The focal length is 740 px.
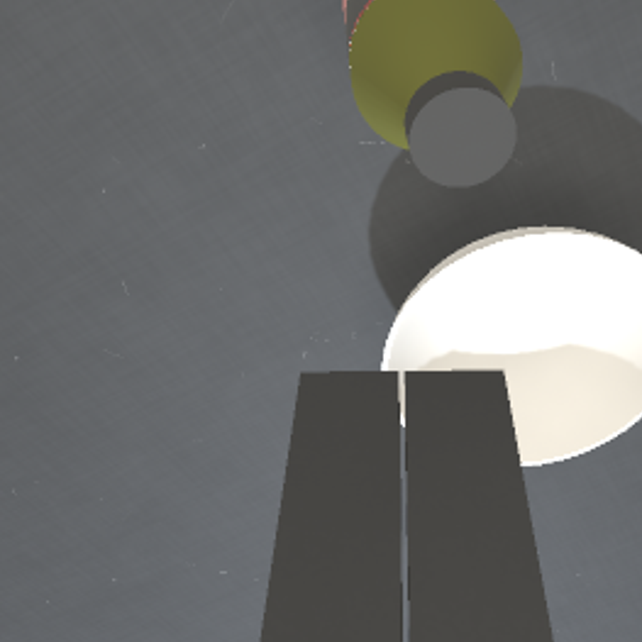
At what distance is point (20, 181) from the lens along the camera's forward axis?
15.62 inches

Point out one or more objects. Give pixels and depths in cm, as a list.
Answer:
- bowl (548,333): 45.7 cm
- bottle (430,54): 20.8 cm

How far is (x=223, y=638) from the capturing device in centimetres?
66.4

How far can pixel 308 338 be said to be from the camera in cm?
46.4

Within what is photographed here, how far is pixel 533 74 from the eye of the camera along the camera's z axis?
35.7cm
